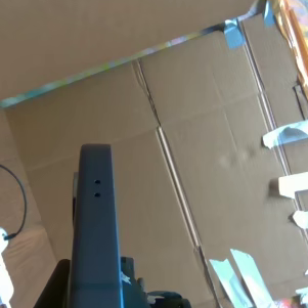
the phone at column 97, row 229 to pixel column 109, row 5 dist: 57.0 centimeters
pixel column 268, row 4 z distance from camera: 98.4 centimeters
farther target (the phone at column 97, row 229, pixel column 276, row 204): Pixel column 276, row 204
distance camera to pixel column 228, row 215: 100.9 centimeters
